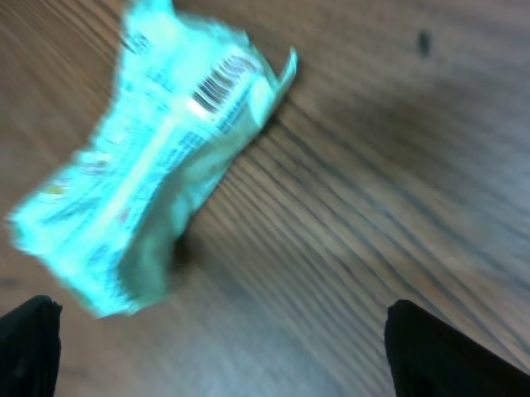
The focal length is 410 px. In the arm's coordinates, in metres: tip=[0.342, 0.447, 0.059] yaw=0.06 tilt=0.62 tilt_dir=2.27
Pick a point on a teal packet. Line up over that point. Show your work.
Teal packet: at (100, 223)
Spot straight below the gripper: (297, 273)
Error right in the picture ≈ -0.063 m
Error up in the picture ≈ 0.019 m
Picture right, in the arm's axes = (cos(yaw), sin(yaw)) = (cos(0.06), sin(0.06)) = (0.998, 0.060)
Picture up, in the arm's axes = (-sin(yaw), cos(yaw)) = (-0.060, 0.998)
Move = error right × picture right + error up × picture up = -0.063 × (0.998, 0.060) + 0.019 × (-0.060, 0.998) = (-0.064, 0.015) m
New position = tip + move = (0.342, 0.447) + (-0.064, 0.015) = (0.278, 0.462) m
Length of the move = √((-0.064)² + 0.015²) = 0.066 m
Lined up already (within 0.02 m)? 0.066 ≥ 0.02, so no
